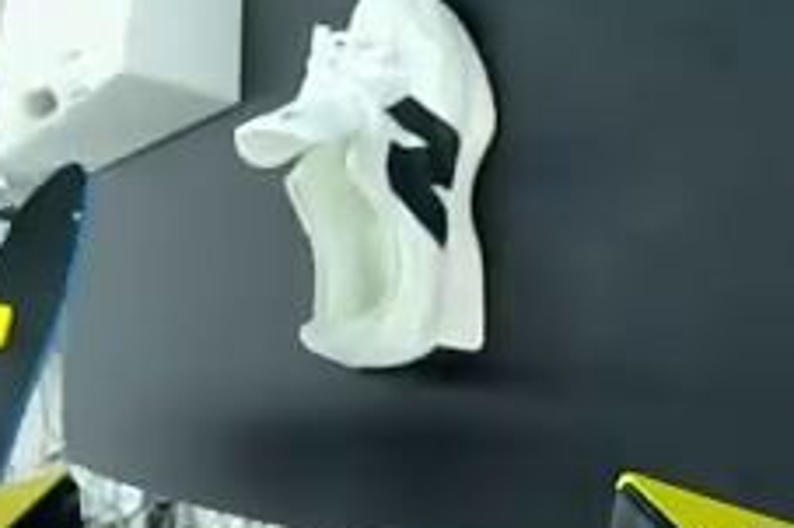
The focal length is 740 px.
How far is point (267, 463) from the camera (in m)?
0.643
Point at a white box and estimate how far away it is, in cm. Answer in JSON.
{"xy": [124, 5], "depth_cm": 64.9}
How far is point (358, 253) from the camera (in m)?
0.523
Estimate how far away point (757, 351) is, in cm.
37.3
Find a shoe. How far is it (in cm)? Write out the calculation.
Location: (383, 138)
Edges: (335, 31), (439, 343)
Apparent size = sqrt((439 - 335)^2 + (343 - 31)^2) = 329 px
Physical size ≈ 23.1 cm
Depth = focal length * physical size / apparent size = 740 * 23.1 / 329 = 52.0 cm
